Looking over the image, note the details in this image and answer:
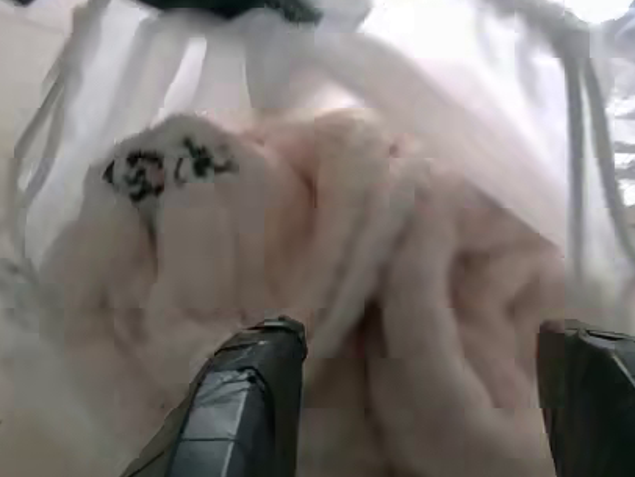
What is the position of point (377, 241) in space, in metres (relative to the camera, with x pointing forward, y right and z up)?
(0.130, 0.012, -0.001)

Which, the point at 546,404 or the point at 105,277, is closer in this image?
the point at 546,404

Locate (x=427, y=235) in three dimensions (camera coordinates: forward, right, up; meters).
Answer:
(0.130, 0.022, 0.001)

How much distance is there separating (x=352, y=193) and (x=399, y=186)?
1.1 centimetres

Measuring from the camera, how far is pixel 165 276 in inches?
5.88

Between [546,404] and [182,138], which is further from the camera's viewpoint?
[182,138]

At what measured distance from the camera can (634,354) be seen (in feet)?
0.246

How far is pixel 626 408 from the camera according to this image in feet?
0.220

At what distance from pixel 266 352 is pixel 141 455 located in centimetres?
2.0

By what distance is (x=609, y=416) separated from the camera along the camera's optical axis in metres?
0.070

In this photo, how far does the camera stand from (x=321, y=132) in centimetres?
14.9

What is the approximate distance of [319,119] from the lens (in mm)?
152

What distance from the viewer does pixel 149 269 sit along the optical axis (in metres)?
0.155

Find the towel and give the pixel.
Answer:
[380,321]

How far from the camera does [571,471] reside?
8.0 cm

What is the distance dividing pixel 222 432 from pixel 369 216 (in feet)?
0.247

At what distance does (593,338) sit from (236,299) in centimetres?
8.6
